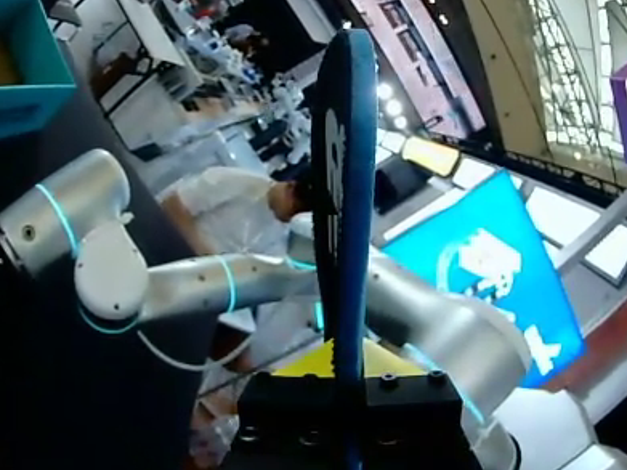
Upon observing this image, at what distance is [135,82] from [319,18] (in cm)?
460.9

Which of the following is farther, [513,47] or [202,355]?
[513,47]

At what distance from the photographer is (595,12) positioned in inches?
109.29

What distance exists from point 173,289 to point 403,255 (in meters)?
0.983

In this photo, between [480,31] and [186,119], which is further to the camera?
[480,31]

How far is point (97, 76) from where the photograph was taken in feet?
6.837

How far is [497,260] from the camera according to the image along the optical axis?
48.15 inches

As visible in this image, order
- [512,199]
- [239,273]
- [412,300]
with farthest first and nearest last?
[512,199] → [239,273] → [412,300]

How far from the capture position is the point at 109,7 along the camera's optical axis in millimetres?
2787

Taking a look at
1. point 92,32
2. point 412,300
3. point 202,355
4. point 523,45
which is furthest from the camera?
point 523,45

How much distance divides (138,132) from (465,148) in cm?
496.4

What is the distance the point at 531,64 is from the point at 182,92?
538.4cm

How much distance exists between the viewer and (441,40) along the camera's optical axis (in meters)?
5.058

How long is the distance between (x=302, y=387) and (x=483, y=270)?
1.345m

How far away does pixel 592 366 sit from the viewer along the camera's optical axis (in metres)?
1.464

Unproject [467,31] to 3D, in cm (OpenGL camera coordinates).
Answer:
(260.9, 354.2, -468.3)

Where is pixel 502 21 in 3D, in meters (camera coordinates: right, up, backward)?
(3.000, 3.459, -4.070)

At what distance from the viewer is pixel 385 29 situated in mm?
5168

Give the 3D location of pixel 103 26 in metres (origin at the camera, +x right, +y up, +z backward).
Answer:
(-2.289, 2.077, -2.543)

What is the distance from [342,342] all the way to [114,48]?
144.84 inches

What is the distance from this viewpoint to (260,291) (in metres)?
0.561

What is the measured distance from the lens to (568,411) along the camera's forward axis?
0.355 metres
